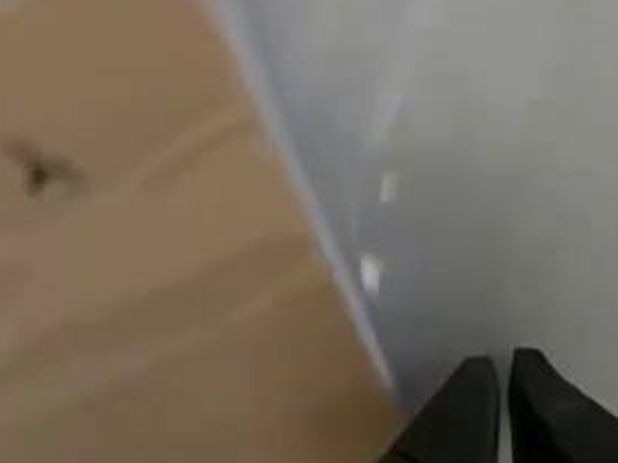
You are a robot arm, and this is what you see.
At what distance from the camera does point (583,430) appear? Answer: 75 mm
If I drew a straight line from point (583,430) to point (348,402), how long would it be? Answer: 40 mm
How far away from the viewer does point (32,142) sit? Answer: 114 mm
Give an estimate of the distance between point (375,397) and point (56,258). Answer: 51 mm
